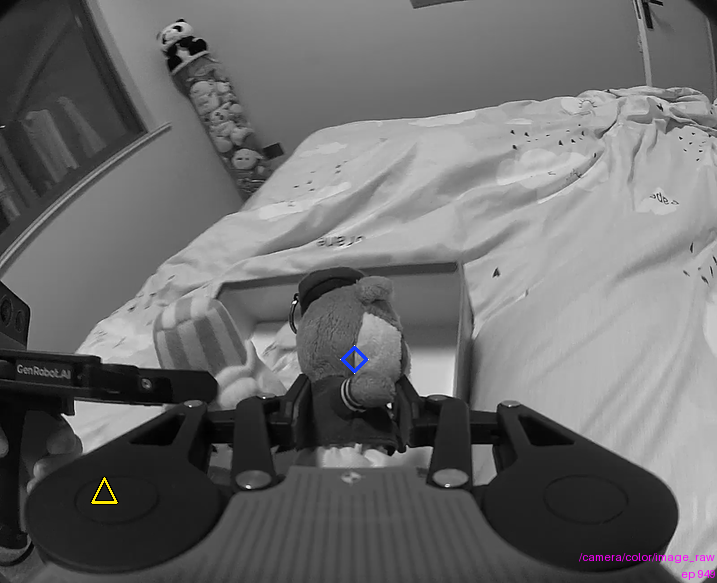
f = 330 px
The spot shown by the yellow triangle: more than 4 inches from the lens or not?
no

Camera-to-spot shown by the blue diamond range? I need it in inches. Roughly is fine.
5

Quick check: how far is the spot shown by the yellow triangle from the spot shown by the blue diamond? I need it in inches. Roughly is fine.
4

